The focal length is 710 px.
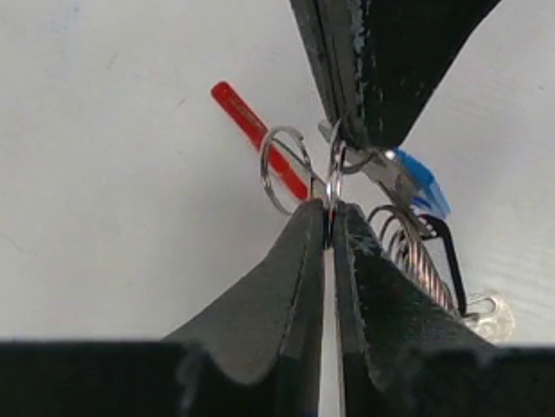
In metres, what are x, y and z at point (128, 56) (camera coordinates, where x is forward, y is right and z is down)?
(0.341, -0.071, -0.073)

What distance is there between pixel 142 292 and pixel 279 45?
127 mm

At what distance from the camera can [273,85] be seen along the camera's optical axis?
323 millimetres

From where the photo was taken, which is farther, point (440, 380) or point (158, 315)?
point (158, 315)

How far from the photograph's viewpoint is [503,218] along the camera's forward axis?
11.43 inches

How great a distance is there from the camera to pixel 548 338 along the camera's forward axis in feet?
0.907

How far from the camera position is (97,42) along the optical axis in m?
0.346

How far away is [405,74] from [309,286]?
0.044 m

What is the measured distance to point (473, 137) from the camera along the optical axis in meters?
0.301

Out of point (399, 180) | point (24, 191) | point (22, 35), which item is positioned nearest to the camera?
point (399, 180)

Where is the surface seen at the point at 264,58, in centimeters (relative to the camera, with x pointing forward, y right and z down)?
(32.8, -0.6, -7.0)

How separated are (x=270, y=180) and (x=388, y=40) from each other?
0.661 feet

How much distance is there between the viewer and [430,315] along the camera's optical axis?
88 millimetres

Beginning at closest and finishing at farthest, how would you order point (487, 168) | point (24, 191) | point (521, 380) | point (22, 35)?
point (521, 380) < point (487, 168) < point (24, 191) < point (22, 35)

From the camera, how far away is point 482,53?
1.016ft

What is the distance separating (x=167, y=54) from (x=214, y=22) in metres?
0.027

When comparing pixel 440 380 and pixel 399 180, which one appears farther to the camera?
pixel 399 180

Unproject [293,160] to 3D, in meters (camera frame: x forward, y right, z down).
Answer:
(0.312, 0.008, -0.021)

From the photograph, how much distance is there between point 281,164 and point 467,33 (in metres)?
0.190

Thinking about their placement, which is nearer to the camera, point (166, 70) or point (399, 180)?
point (399, 180)

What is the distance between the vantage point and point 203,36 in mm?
336

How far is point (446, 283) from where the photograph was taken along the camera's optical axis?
0.289 m

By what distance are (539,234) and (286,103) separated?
0.125 metres
